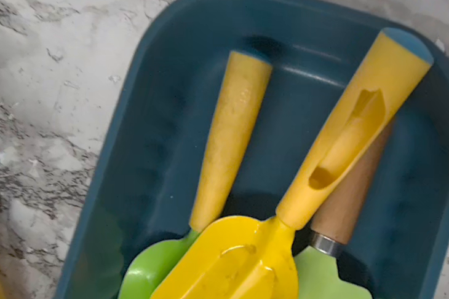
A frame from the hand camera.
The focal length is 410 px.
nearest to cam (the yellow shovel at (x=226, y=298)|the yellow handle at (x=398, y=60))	The yellow handle
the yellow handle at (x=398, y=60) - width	2.2 cm
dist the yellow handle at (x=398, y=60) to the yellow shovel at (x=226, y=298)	13.6 cm
